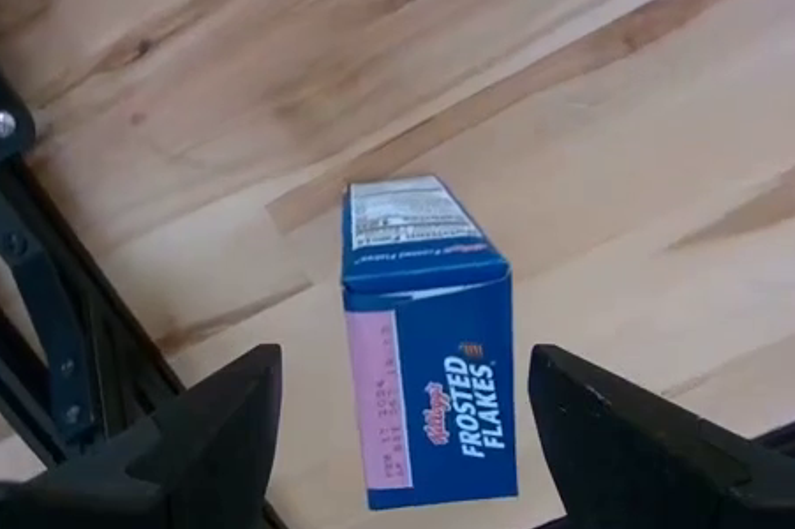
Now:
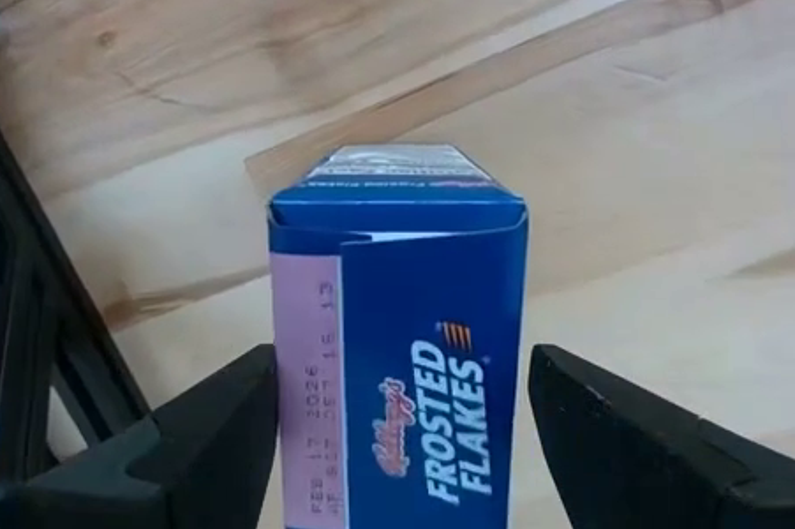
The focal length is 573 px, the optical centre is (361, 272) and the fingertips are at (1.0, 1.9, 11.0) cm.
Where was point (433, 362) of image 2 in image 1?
[459, 369]
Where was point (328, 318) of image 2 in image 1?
[388, 349]
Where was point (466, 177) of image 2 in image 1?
[464, 238]
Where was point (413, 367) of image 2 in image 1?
[446, 374]
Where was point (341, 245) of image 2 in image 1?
[393, 304]
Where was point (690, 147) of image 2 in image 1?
[626, 153]
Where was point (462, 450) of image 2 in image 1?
[483, 422]
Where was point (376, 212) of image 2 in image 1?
[413, 278]
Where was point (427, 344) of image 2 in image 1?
[454, 358]
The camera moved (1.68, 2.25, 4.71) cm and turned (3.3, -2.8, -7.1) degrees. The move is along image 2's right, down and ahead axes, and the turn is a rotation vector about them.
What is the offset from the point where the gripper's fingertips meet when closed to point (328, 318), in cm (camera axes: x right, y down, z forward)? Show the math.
In image 1: (388, 349)
Lens distortion: small
With the camera's turn undone = (388, 349) rotated by (-3.3, 2.8, 7.1) degrees = (405, 388)
Shift in x = 405 - 328 = 77 px
Pixels from centre = 405 - 361 = 44 px
Depth = (focal length * move right - pixels from centre * move ahead) / shift = (573 * 1.68 - 44 * 4.71) / 77 = (962.64 - 207.24) / 77 = 755.4 / 77 = 9.8 cm
Right of the camera = (x - centre x) * depth / focal length = (328 - 361) * 9.8 / 573 = -0.6 cm
Down from the camera = (y - centre y) * depth / focal length = (318 - 272) * 9.8 / 573 = 0.8 cm
From the fingertips = (right, down, depth) - fingertips = (-0.6, 0.8, 9.8) - (1.0, 1.9, 11.0) = (-1.6, -1.1, -1.2) cm
Is that point where the fingertips would close? maybe
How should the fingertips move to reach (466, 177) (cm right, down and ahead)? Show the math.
In image 1: (464, 238)
Lens distortion: small
With the camera's turn undone = (464, 238) rotated by (-3.3, 2.8, 7.1) degrees = (494, 286)
Shift in y = 286 - 177 = 109 px
Pixels from centre = 286 - 272 = 14 px
Depth = (focal length * move down - pixels from centre * move ahead) / shift = (573 * 2.25 - 14 * 4.71) / 109 = (1289.25 - 65.94) / 109 = 1223.31 / 109 = 11.2 cm
Right of the camera = (x - centre x) * depth / focal length = (466 - 361) * 11.2 / 573 = 2.1 cm
Down from the camera = (y - centre y) * depth / focal length = (177 - 272) * 11.2 / 573 = -1.9 cm
From the fingertips = (right, down, depth) - fingertips = (2.1, -1.9, 11.2) - (1.0, 1.9, 11.0) = (1.1, -3.8, 0.2) cm
Is that point where the fingertips would close? no
